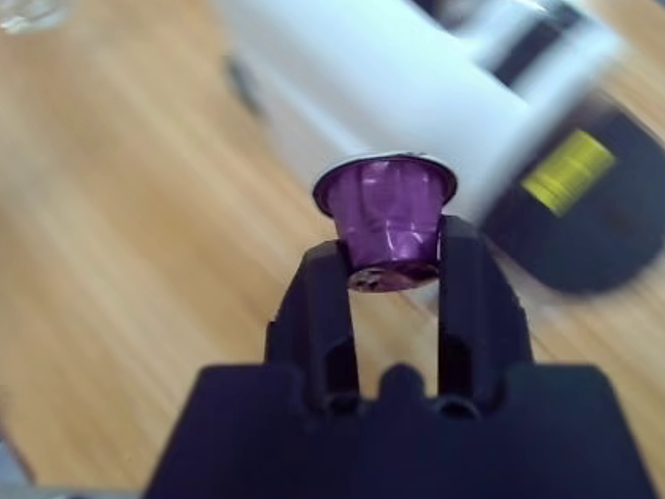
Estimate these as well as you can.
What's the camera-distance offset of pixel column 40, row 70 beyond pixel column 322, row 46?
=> Seen from the camera, pixel column 40, row 70 lies further off than pixel column 322, row 46 by about 23.4 cm.
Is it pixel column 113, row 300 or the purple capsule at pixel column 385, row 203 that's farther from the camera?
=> Between pixel column 113, row 300 and the purple capsule at pixel column 385, row 203, the one lying at greater depth is pixel column 113, row 300.
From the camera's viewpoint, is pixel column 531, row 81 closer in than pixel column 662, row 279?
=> Yes.
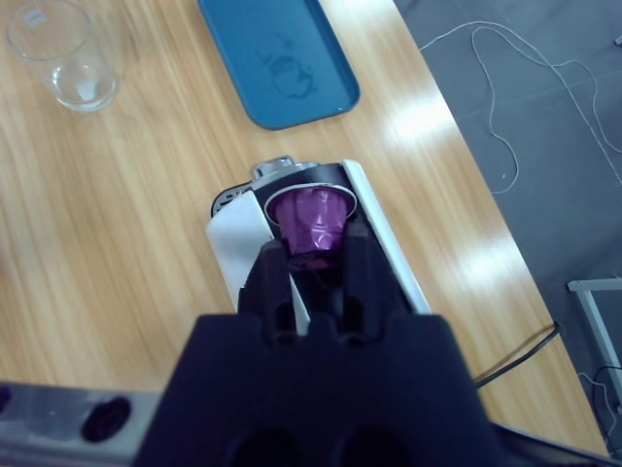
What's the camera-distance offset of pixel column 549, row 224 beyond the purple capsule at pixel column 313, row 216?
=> Seen from the camera, pixel column 549, row 224 lies further off than the purple capsule at pixel column 313, row 216 by about 139.2 cm.
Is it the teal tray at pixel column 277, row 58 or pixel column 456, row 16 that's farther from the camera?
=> Between the teal tray at pixel column 277, row 58 and pixel column 456, row 16, the one lying at greater depth is pixel column 456, row 16.
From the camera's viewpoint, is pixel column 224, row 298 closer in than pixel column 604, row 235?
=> Yes.
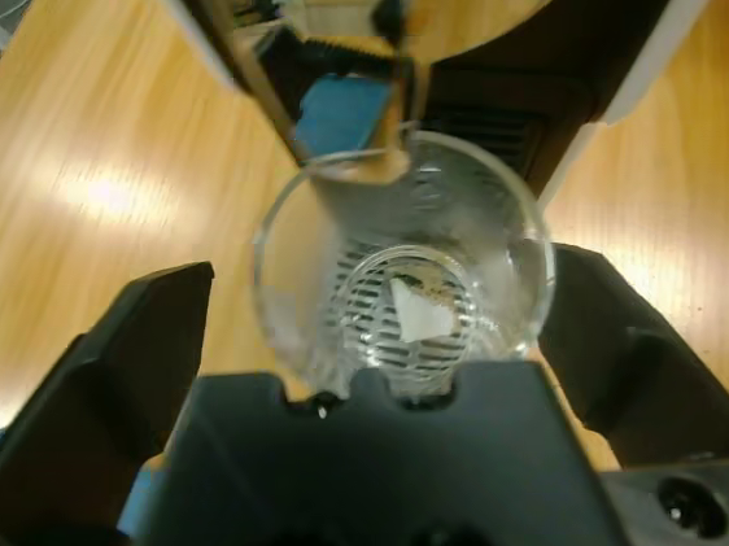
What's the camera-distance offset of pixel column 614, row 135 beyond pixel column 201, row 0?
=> Seen from the camera, pixel column 614, row 135 lies further off than pixel column 201, row 0 by about 13.2 cm.
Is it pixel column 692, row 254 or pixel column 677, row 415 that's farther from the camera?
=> Between pixel column 692, row 254 and pixel column 677, row 415, the one lying at greater depth is pixel column 692, row 254.
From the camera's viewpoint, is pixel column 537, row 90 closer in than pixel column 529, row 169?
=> Yes.
